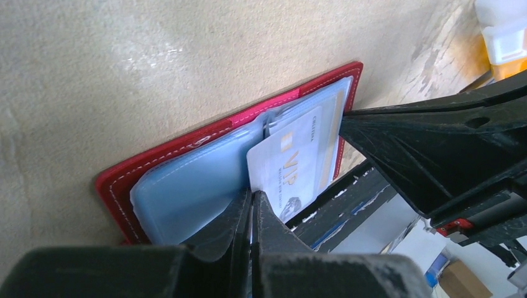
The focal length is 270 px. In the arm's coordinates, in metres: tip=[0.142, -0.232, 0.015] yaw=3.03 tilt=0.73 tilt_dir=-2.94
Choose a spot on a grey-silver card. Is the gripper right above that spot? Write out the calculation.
Grey-silver card: pixel (285, 164)
Spot straight below the gripper: (243, 185)
Gap right in the picture ≈ 0.026 m
Gap up in the picture ≈ 0.008 m
Picture right, in the arm's axes = (cos(yaw), sin(yaw)) = (cos(3.03), sin(3.03)) = (-0.994, 0.111)
Picture up, in the arm's axes = (-sin(yaw), cos(yaw)) = (-0.111, -0.994)
Move = gap right × picture right + gap up × picture up = 0.026 × (-0.994, 0.111) + 0.008 × (-0.111, -0.994) = (-0.027, -0.005) m
New position = tip + move = (0.142, -0.232) + (-0.027, -0.005) = (0.115, -0.237) m
Length of the move = √((-0.027)² + (-0.005)²) = 0.027 m
Lined up (within 0.02 m)? 0.027 ≥ 0.02, so no
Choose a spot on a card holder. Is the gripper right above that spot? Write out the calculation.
Card holder: pixel (186, 144)
Spot straight below the gripper: (243, 185)
Gap right in the picture ≈ -0.029 m
Gap up in the picture ≈ 0.044 m
Picture right, in the arm's axes = (cos(yaw), sin(yaw)) = (cos(3.03), sin(3.03)) = (-0.994, 0.111)
Picture up, in the arm's axes = (-sin(yaw), cos(yaw)) = (-0.111, -0.994)
Move = gap right × picture right + gap up × picture up = -0.029 × (-0.994, 0.111) + 0.044 × (-0.111, -0.994) = (0.024, -0.047) m
New position = tip + move = (0.142, -0.232) + (0.024, -0.047) = (0.166, -0.279) m
Length of the move = √(0.024² + (-0.047)²) = 0.053 m
Lined up (within 0.02 m)? 0.053 ≥ 0.02, so no
